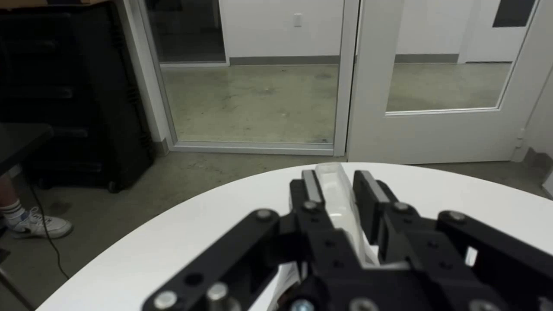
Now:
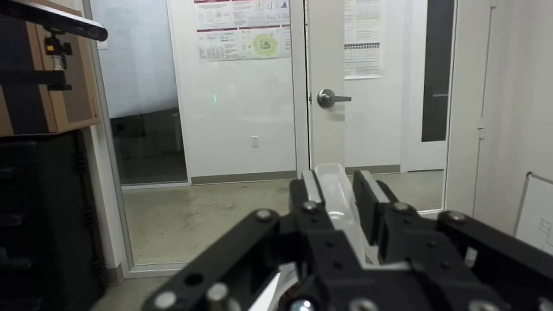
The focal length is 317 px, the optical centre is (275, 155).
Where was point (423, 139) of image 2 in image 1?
[495, 24]
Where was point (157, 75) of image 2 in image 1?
out of view
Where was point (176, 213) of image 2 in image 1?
[215, 94]
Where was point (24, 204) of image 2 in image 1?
[71, 78]
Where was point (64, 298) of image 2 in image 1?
[120, 164]
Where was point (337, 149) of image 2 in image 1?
[389, 34]
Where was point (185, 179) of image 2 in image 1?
[223, 60]
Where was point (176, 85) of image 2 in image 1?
out of view
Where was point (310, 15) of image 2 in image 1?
out of view
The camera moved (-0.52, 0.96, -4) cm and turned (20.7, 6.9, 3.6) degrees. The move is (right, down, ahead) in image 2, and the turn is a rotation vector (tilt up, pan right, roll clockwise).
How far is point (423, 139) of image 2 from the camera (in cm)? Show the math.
Match in image 1: (495, 24)
Lens distortion: small
Corrected for the turn = (495, 24) rotated by (-20.7, -6.9, -3.6) degrees = (424, 139)
Disparity in x = 424 - 423 = 1 px, too small to triangulate
Depth by eye ~ 290.1 cm
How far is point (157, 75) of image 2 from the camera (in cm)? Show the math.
Match in image 1: out of view, so can't triangulate
Depth by eye ~ 284.8 cm
